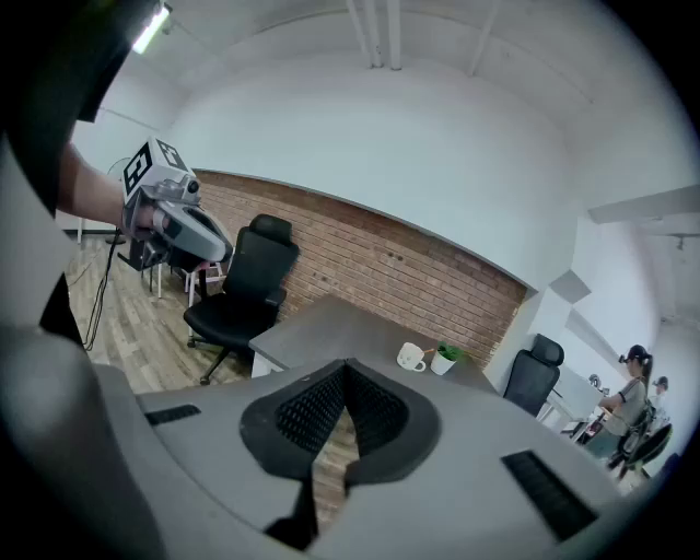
- Who is nearer to the camera, the spot at (x=207, y=356) or the spot at (x=300, y=371)?
- The spot at (x=300, y=371)
- Estimate depth: the spot at (x=300, y=198). Give it in inches. No need to be exact.
- 48 inches
- Give the depth of the spot at (x=428, y=198) relative to the camera. Give it in inches. No need to be exact.
- 36 inches
- Check whether the distance from the camera to the spot at (x=213, y=352) is below 69 inches.
- Yes
- how far away is the spot at (x=275, y=222) from the camera in this shot
Give it in inches. No need to be exact.
- 47 inches
- What's the range from the camera to the spot at (x=407, y=223), in inches? No need to be exact.
- 39 inches
- Estimate how far the spot at (x=275, y=222) lies from the spot at (x=213, y=352) in the physical scene. Give it in inches. No need to be exact.
- 45 inches
